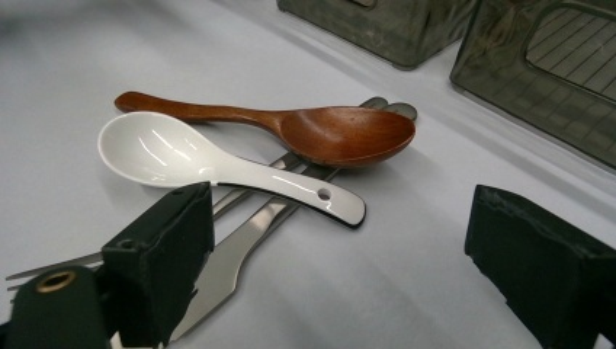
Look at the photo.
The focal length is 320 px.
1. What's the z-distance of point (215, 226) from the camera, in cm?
14.6 centimeters
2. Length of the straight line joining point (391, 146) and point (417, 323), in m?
0.073 meters
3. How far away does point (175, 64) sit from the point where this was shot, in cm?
23.5 centimeters
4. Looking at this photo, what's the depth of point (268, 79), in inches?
8.6 inches
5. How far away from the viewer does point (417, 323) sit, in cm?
11.7 centimeters
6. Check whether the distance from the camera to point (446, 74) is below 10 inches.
yes
